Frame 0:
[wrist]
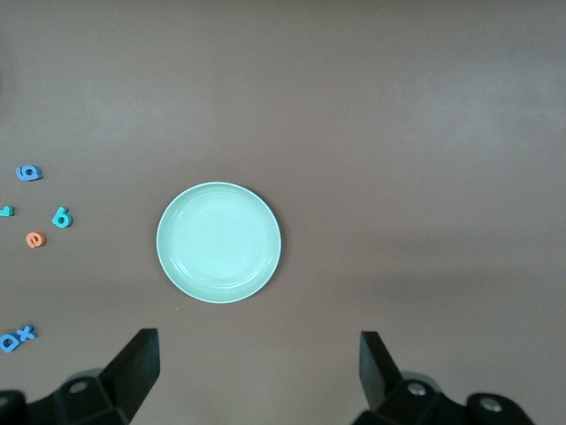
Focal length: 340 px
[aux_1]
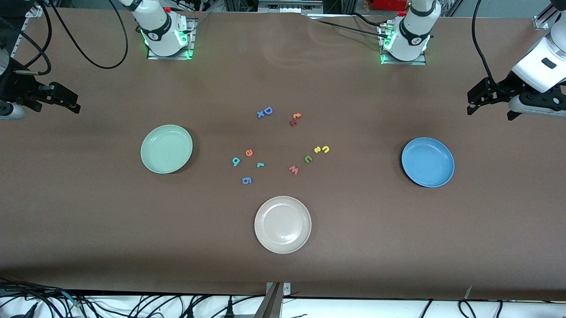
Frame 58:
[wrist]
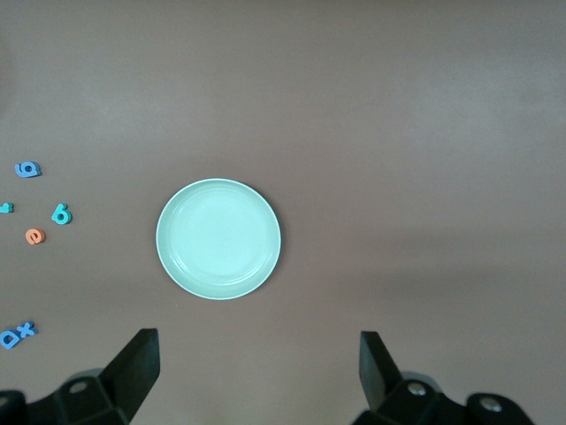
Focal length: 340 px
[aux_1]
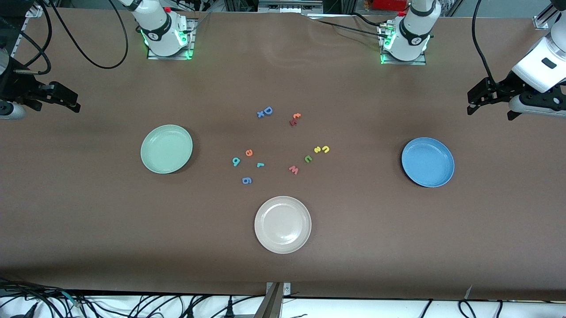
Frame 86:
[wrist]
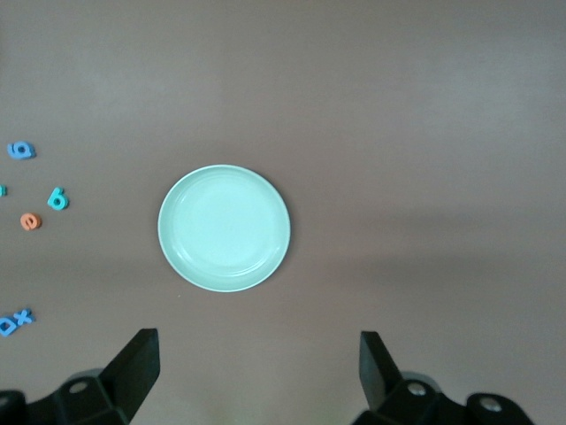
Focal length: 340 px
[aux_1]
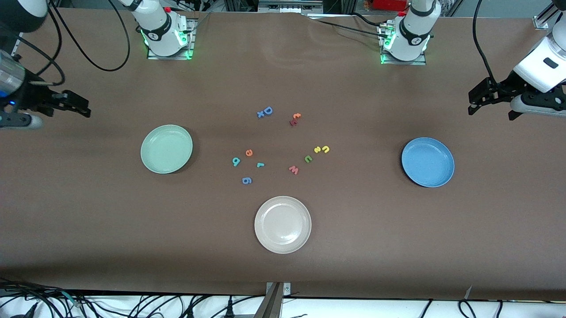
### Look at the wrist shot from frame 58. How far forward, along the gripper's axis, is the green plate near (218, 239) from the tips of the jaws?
About 40.2 centimetres.

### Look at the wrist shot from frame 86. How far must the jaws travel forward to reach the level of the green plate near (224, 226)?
About 37.5 centimetres.

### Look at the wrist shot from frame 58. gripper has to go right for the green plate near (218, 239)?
No.

